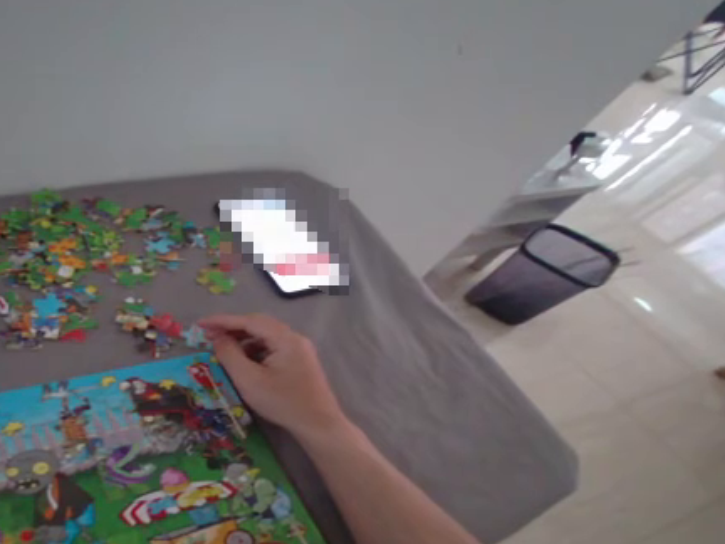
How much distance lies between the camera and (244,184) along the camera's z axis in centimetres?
57.4

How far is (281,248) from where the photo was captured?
531mm

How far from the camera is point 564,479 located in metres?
0.462

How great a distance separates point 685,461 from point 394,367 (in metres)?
1.287

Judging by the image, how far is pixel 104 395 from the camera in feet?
1.141

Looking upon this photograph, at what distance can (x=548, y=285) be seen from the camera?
151.0cm

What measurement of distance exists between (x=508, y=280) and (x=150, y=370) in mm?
1255

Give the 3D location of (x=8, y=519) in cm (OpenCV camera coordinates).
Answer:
(-20.7, 19.7, 25.6)

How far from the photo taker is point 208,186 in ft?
1.832

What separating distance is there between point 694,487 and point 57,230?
156.3cm

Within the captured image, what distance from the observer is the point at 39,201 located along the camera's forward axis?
1.492 ft

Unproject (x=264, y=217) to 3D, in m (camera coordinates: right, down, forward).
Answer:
(-0.095, -0.071, 0.538)

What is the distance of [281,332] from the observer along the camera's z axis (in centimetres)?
37.1

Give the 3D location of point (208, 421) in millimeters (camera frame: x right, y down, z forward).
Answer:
(-108, 144, 367)

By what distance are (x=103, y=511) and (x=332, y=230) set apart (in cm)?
39.1

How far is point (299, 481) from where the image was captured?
361 mm
